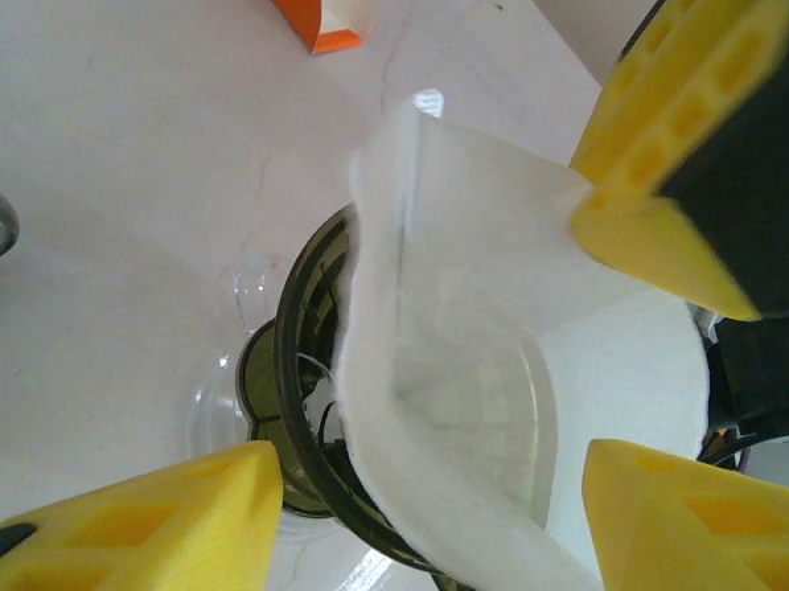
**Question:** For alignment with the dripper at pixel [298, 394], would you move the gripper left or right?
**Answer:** left

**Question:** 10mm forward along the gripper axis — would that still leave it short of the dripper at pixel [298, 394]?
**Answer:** Yes

